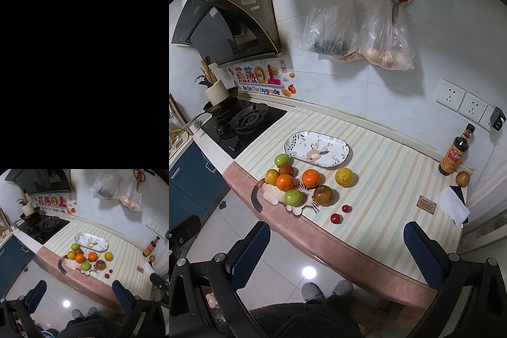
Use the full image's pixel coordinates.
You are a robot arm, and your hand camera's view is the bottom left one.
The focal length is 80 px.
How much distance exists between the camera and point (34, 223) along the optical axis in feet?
2.68

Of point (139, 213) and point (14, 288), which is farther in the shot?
point (14, 288)

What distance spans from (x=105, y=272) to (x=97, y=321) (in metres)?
0.31

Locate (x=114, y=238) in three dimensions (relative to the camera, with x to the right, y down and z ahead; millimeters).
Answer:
(281, -141, 706)

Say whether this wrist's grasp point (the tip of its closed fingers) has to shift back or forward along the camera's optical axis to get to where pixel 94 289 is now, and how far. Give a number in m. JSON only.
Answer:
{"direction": "forward", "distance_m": 0.315}

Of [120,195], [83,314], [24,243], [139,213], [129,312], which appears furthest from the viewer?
[83,314]

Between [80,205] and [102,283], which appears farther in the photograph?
[80,205]

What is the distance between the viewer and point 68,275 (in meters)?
0.49

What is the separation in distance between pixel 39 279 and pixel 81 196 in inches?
53.88

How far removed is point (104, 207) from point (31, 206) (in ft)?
2.86

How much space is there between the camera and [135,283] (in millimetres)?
466

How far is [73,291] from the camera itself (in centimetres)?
111.2

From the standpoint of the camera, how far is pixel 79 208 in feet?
2.36

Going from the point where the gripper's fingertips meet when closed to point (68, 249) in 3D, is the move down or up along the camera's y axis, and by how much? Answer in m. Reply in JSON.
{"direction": "up", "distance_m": 0.068}

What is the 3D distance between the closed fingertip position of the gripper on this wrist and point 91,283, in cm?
36.9

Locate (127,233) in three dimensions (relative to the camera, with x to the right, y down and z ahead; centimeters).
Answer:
(40.0, -19.1, 64.7)

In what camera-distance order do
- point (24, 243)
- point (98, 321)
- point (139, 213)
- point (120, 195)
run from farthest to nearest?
point (24, 243)
point (139, 213)
point (120, 195)
point (98, 321)

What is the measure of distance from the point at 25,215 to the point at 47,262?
800mm

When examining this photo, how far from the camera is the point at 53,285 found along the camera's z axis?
1140 mm

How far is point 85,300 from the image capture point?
1.05 meters

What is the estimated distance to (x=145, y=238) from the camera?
0.56 m

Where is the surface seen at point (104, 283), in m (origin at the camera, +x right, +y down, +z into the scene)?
(0.127, 0.187, 0.468)

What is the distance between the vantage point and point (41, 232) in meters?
0.71

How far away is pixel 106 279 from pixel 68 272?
0.25m

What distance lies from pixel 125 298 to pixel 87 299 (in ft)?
3.83

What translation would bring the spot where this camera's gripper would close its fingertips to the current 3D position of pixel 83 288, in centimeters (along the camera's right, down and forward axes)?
(0.3, 19.0, 36.0)

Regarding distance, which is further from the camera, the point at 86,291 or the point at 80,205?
the point at 80,205
